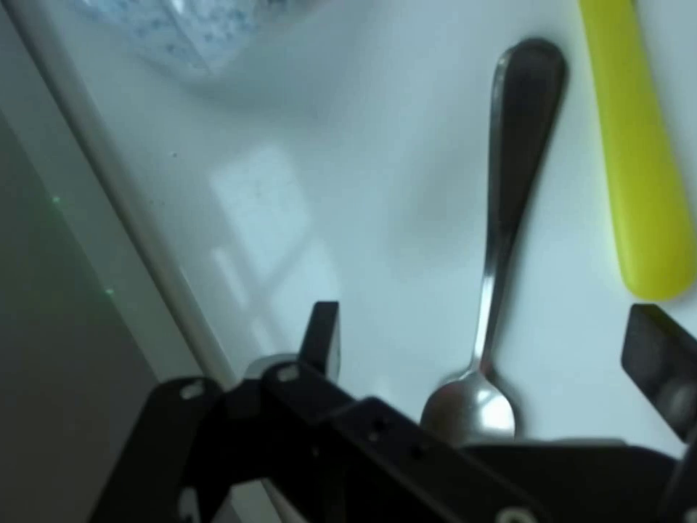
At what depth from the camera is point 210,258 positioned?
0.650 feet

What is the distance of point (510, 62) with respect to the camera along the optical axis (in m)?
0.146

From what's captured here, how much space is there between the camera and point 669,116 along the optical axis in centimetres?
14.4

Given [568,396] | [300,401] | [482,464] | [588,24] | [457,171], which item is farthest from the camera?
[568,396]

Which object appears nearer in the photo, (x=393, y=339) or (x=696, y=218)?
(x=696, y=218)

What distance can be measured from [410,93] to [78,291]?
12.5cm

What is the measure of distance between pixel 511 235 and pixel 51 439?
0.157 m

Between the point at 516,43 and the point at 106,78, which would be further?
the point at 106,78

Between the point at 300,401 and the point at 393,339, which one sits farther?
the point at 393,339

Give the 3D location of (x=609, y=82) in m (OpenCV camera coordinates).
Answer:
(0.072, -0.049, 0.142)

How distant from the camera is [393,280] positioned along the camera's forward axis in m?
0.185

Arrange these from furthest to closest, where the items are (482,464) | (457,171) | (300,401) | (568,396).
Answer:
(568,396), (457,171), (300,401), (482,464)

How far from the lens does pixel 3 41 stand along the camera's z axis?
0.165 metres

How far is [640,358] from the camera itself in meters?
0.147

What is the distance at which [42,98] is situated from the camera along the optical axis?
0.174 m

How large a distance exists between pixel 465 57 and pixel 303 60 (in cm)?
4.8

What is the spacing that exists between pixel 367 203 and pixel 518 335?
7.0 cm

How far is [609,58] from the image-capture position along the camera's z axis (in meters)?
0.140

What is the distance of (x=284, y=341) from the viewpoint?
0.206 metres

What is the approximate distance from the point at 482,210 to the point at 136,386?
13.7 centimetres

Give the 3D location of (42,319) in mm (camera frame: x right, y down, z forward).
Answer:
(-95, 18, 173)

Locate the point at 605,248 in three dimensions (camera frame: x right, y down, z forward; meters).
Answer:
(0.081, -0.004, 0.163)

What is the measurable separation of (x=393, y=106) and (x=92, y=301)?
11.9cm
